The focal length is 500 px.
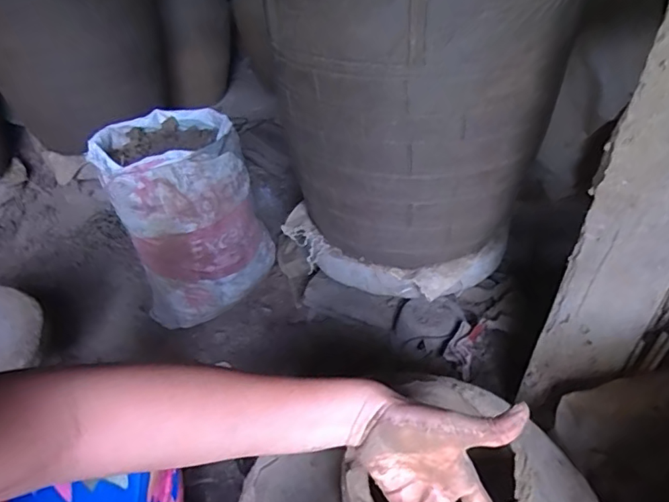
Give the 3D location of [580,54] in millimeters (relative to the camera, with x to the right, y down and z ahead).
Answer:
(477, -382, 962)

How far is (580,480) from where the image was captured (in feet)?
1.68

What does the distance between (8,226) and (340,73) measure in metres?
1.22

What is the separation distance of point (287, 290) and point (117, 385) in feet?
2.70

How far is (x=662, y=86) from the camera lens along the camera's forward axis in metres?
0.42

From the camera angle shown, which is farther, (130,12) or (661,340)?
(130,12)

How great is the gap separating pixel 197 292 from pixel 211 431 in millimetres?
775

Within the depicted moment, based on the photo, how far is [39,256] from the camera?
1.34 meters

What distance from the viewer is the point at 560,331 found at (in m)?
0.60

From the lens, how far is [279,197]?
136.5 cm

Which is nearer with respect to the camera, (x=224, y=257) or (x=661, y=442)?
(x=661, y=442)

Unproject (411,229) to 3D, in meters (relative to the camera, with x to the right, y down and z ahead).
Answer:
(0.115, -0.033, 0.741)

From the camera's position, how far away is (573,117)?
104.0 centimetres

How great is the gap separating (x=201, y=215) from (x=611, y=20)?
0.85 meters

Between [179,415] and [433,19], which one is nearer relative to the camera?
[179,415]

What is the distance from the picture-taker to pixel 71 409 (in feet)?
0.91

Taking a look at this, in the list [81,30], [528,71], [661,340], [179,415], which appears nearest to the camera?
[179,415]

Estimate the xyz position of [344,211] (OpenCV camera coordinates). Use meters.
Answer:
(0.016, -0.061, 0.759)

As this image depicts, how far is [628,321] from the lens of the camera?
54.0 centimetres

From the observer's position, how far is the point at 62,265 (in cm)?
129.1

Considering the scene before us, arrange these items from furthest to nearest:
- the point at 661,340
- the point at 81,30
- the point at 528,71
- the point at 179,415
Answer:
1. the point at 81,30
2. the point at 528,71
3. the point at 661,340
4. the point at 179,415

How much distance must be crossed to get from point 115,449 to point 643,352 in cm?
53.3

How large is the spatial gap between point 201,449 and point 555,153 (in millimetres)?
985
